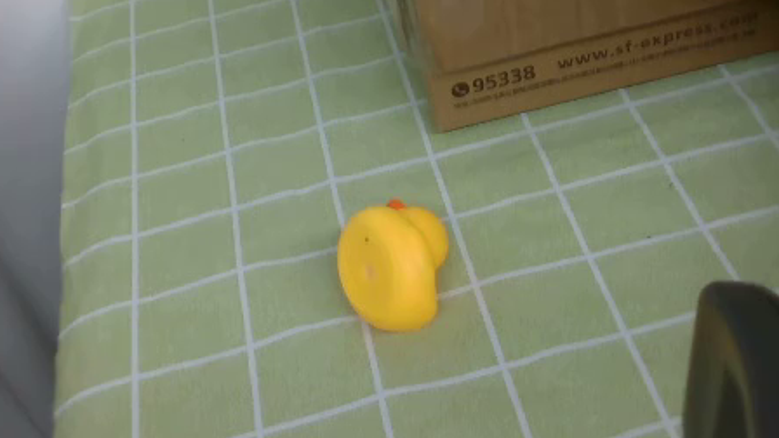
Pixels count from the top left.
How far does the yellow rubber duck located at (393, 244) lie from the point of view of this shot, in cm? A rough figure will do.
about 41 cm
Width across the yellow rubber duck located at (393, 244), please. In cm, please. A rough figure will do.
about 4 cm
